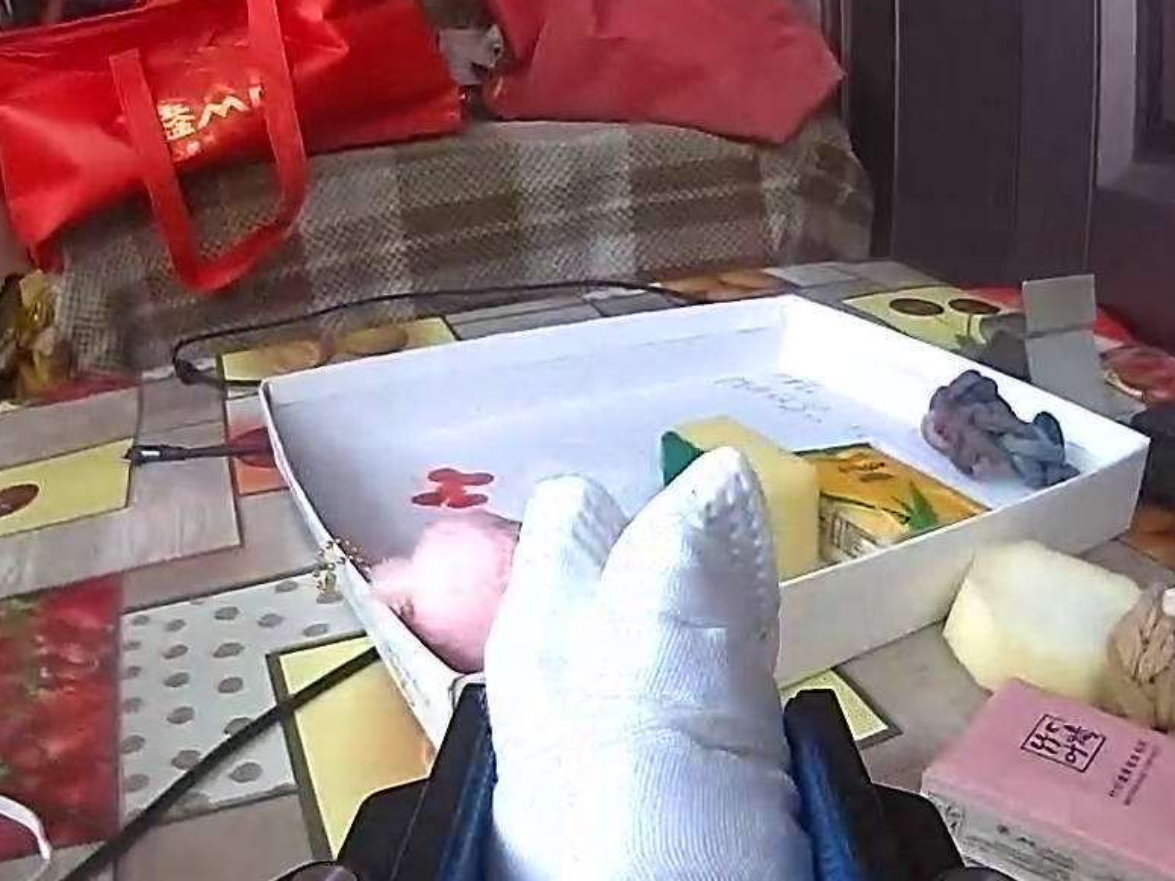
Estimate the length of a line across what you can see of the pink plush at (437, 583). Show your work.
Physical size ≈ 3.3 cm
Endpoints: (421, 639), (459, 512)
Size in the image = √((459 − 421)² + (639 − 512)²) = 133 px
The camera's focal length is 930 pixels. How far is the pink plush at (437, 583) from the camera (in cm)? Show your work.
Distance = focal length × physical size / size in the image = 930 × 3.3 / 133 = 23.1 cm
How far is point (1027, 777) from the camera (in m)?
0.194
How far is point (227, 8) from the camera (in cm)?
59.6
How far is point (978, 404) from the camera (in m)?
0.337
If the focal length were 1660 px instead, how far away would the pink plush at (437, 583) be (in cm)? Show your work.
Distance = focal length × physical size / size in the image = 1660 × 3.3 / 133 = 41.2 cm
